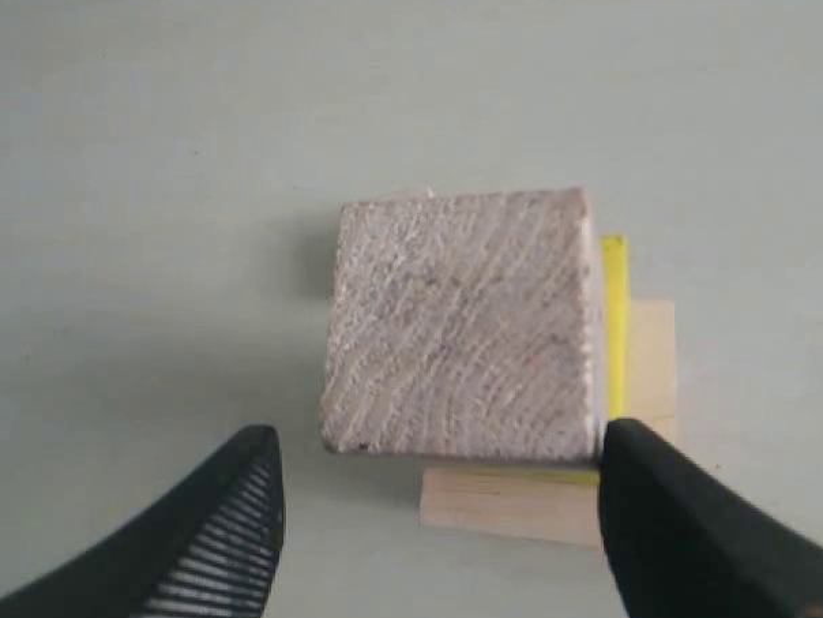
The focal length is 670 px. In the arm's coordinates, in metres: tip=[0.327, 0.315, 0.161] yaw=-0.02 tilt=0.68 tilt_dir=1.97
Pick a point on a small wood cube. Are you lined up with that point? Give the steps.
Small wood cube: at (466, 330)
Going straight down, the gripper lands at: (442, 475)
Error right in the picture ~ 0.003 m
Error up in the picture ~ 0.026 m
Picture right, in the arm's axes = (cos(yaw), sin(yaw)) = (cos(-0.02), sin(-0.02)) = (1.000, -0.020)
Picture up, in the arm's axes = (-sin(yaw), cos(yaw)) = (0.020, 1.000)
Move = error right * picture right + error up * picture up = 0.003 * (1.000, -0.020) + 0.026 * (0.020, 1.000) = (0.004, 0.026) m
Target = tip + move = (0.327, 0.315) + (0.004, 0.026) = (0.331, 0.341) m
Length of the move = sqrt(0.004**2 + 0.026**2) = 0.026 m
Lined up (within 0.02 m)? 0.026 >= 0.02, so no
